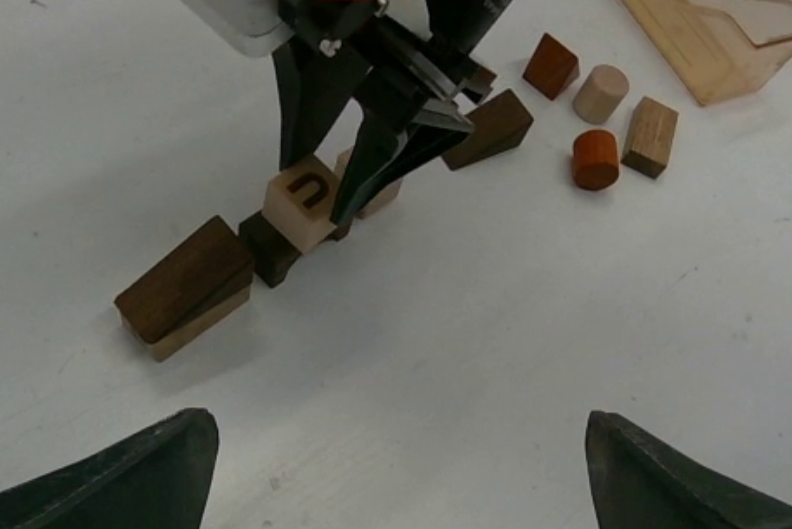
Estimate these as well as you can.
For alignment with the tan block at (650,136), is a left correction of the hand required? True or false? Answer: False.
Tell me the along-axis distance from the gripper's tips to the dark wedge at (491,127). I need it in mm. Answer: 313
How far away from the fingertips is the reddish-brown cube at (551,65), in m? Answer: 0.405
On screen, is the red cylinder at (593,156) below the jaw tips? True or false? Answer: False.
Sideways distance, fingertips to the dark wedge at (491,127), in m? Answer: 0.048 to the right
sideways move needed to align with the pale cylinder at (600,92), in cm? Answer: 12.8 to the right
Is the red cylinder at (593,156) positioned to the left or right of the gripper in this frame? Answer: right
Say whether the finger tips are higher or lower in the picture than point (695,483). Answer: Higher.
